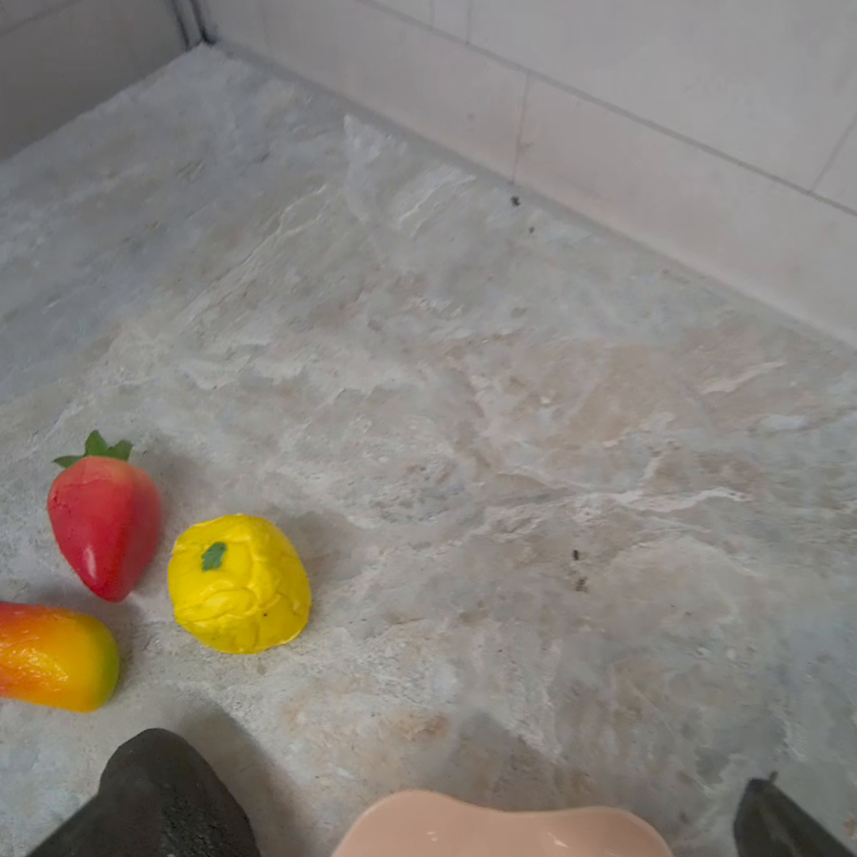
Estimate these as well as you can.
### Suppose the picture is reflected across a vertical line. Would the bumpy yellow citrus then sit to the right or left of the red-to-orange mango?
Left.

### If an outpainting tool extended the scene outward past the bumpy yellow citrus, away from the red-to-orange mango, which border would grow, right or left?
Right.

